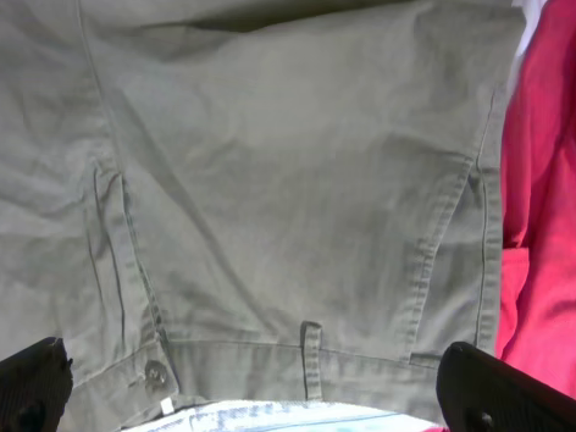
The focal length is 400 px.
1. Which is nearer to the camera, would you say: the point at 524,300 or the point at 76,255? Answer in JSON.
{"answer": "point at 76,255"}
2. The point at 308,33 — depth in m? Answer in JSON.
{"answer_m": 0.285}
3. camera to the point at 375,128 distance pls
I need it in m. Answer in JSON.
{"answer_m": 0.292}
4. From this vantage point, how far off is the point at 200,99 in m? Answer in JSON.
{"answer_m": 0.285}
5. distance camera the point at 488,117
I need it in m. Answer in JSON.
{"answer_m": 0.304}
